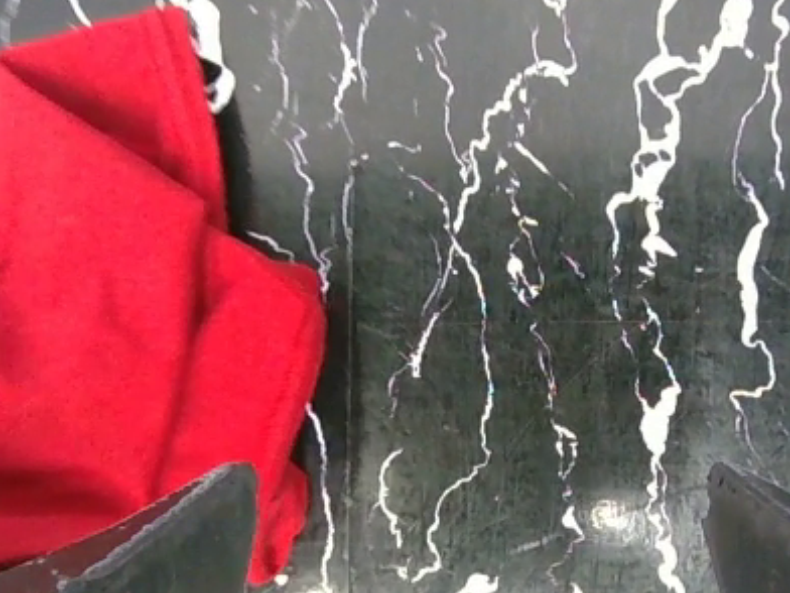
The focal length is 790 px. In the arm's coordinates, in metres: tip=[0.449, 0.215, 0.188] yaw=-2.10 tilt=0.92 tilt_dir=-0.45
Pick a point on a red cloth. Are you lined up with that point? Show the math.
Red cloth: at (63, 343)
Where the gripper would land if lowered straight down: (532, 449)
Offset right in the picture ≈ -0.174 m
Offset up in the picture ≈ 0.043 m
Picture right, in the arm's axes = (cos(yaw), sin(yaw)) = (cos(-2.10), sin(-2.10)) = (-0.505, -0.863)
Picture up, in the arm's axes = (-sin(yaw), cos(yaw)) = (0.863, -0.505)
Move = offset right × picture right + offset up × picture up = -0.174 × (-0.505, -0.863) + 0.043 × (0.863, -0.505) = (0.125, 0.128) m
Goal = tip + move = (0.449, 0.215) + (0.125, 0.128) = (0.574, 0.343) m
Distance to move = √(0.125² + 0.128²) = 0.179 m
Lined up (within 0.02 m)? 0.179 ≥ 0.02, so no
